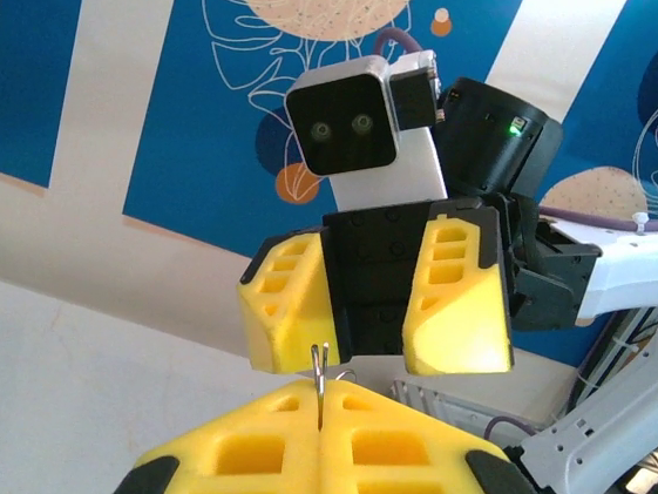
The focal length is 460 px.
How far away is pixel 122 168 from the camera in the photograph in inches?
25.41

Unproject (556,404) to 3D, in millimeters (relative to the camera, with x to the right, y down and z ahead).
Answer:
(390, 270, 807)

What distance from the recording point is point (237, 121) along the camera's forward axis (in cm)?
62.5

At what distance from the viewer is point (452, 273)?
0.148m

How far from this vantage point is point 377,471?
62mm

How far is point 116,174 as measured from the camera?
648 millimetres

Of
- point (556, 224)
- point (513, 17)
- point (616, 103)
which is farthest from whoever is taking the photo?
point (616, 103)

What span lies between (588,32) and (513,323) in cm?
50.1

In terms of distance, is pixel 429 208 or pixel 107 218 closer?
pixel 429 208

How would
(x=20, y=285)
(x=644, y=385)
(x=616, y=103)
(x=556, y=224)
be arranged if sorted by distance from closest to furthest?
(x=556, y=224) < (x=644, y=385) < (x=616, y=103) < (x=20, y=285)

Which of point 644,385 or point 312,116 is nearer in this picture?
point 312,116

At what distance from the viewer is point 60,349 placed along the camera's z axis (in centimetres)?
56.4

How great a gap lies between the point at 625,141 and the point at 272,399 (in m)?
0.725

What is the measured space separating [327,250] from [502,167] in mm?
120

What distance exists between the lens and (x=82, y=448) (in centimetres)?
46.0

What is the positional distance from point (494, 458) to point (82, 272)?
2.479 feet

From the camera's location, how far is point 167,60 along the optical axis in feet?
1.950

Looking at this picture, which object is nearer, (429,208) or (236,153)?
(429,208)

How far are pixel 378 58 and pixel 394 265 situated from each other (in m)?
0.087

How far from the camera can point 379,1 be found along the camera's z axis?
1.884 ft

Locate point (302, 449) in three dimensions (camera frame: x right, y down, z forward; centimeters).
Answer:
(-0.4, 2.9, 6.7)

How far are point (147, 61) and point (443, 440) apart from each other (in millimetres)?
647

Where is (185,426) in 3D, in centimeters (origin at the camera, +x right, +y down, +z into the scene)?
(-16.6, 20.7, 53.3)
